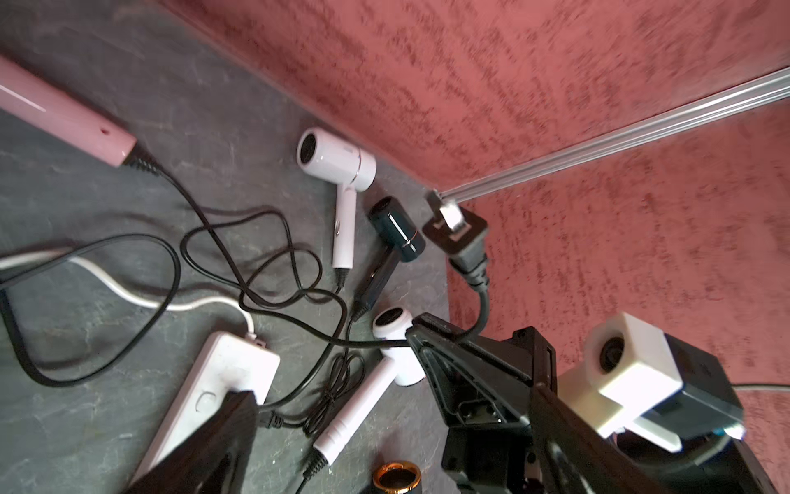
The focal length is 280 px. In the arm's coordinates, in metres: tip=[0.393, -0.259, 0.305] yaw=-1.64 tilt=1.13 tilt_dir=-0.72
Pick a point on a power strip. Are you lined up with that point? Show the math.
Power strip: pixel (234, 364)
Going straight down, the gripper lands at: (154, 369)
Error right in the picture ≈ 0.060 m
Error up in the picture ≈ 0.002 m
Picture right, in the arm's axes = (cos(yaw), sin(yaw)) = (cos(-1.64), sin(-1.64)) = (-0.069, -0.998)
Picture up, in the arm's axes = (-sin(yaw), cos(yaw)) = (0.998, -0.069)
Move = error right × picture right + error up × picture up = 0.060 × (-0.069, -0.998) + 0.002 × (0.998, -0.069) = (-0.002, -0.060) m
Target = tip + move = (0.393, -0.259) + (-0.002, -0.060) = (0.391, -0.319) m
Distance to move = √((-0.002)² + (-0.060)²) = 0.060 m
Lined up (within 0.02 m)? 0.060 ≥ 0.02, so no
